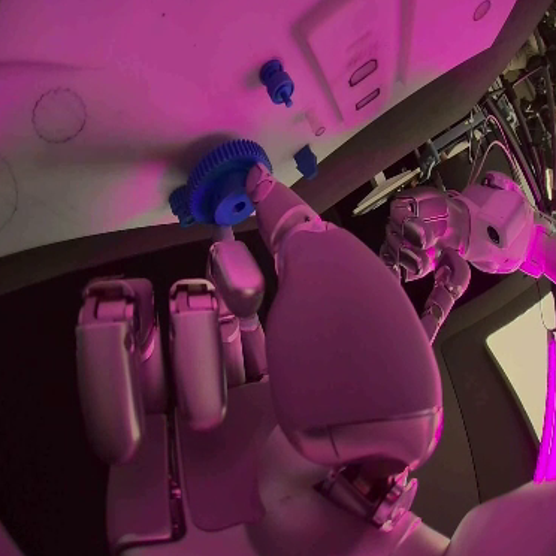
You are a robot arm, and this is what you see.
[request] the depth at the gear seen at [221, 184]? In inches, please. No need to be exact. Return JSON.
[reply] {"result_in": 5}
[request] the depth at the point at [365, 87]? In inches, please. No need to be exact. Return JSON.
[reply] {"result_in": 5}
[request] the depth at the point at [156, 154]? In inches, please. No need to be exact. Return JSON.
[reply] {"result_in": 4}
[request] the depth at the point at [357, 81]? In inches, please. No need to be exact. Return JSON.
[reply] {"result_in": 4}
[request] the depth at the point at [389, 75]? In inches, please. No need to be exact. Return JSON.
[reply] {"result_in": 4}
[request] the depth at the point at [218, 166]? In inches, please. No need to be exact. Return JSON.
[reply] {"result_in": 4}
[request] Estimate the camera's range to the point at [129, 178]. In inches, please. No need to be exact. Return JSON.
[reply] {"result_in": 4}
